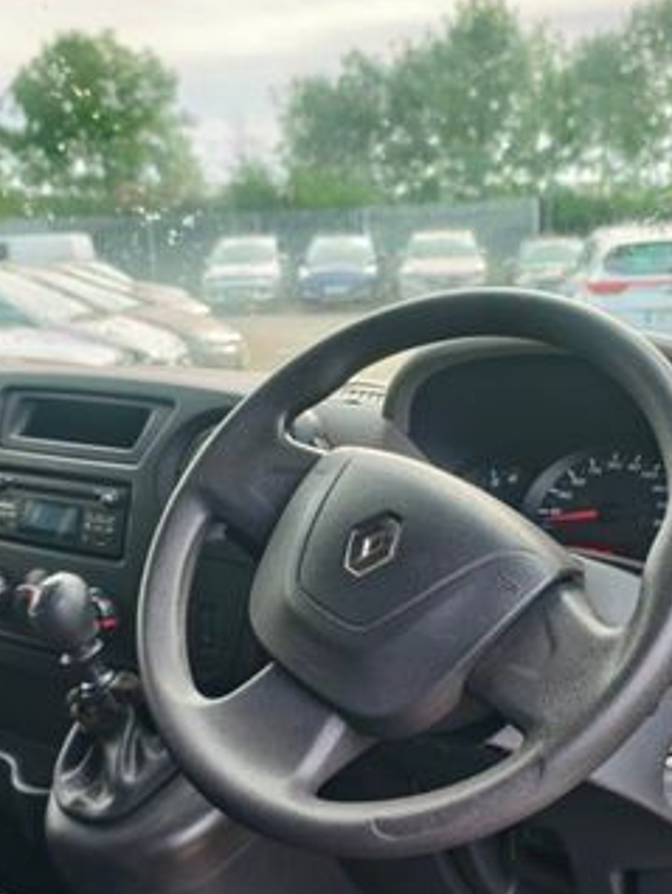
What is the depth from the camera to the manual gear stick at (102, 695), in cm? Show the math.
Edge pixels: (73, 573), (110, 824)
Real size across the line of sight ~ 22.7 cm
Size in pixels = sqrt((110 - 73)**2 + (824 - 573)**2) = 254 px
Focal length ~ 1120 px
Depth = focal length * real size / size in pixels = 1120 * 22.7 / 254 = 100.1 cm
